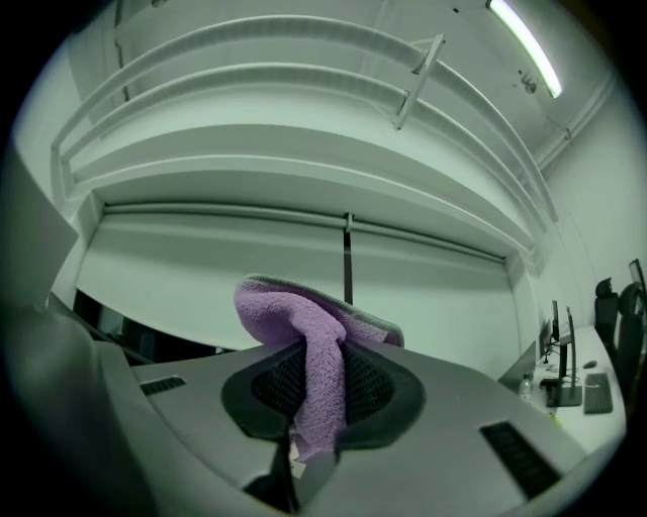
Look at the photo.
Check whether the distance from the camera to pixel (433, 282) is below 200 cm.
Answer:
Yes
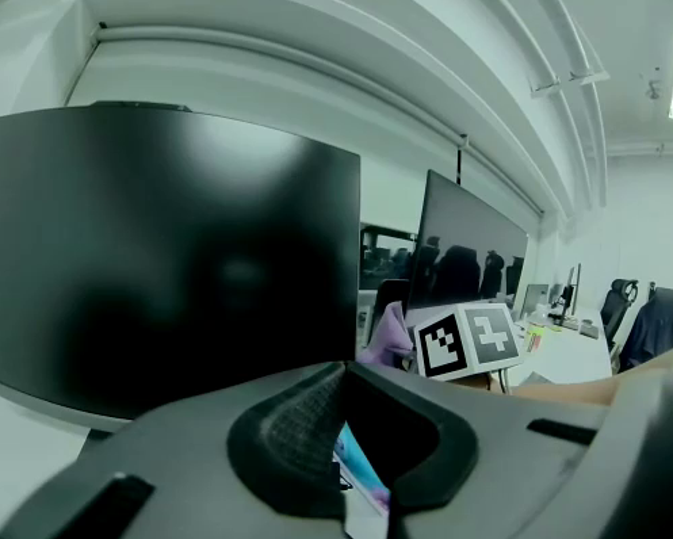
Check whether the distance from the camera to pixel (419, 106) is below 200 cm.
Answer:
Yes
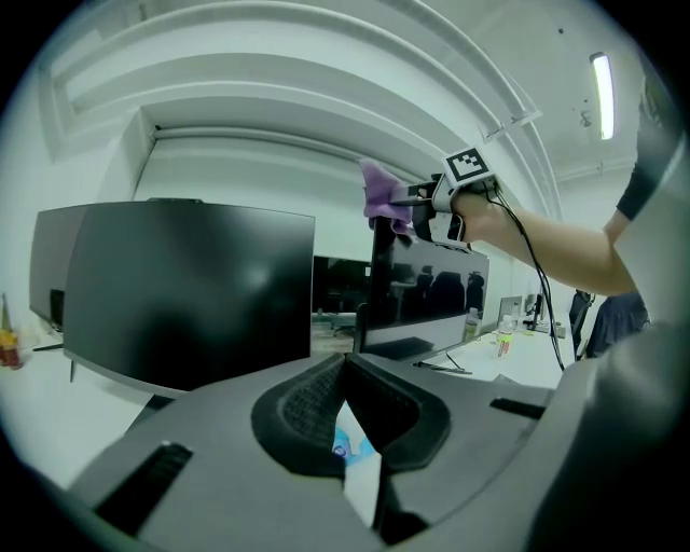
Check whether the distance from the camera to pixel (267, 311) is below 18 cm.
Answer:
No
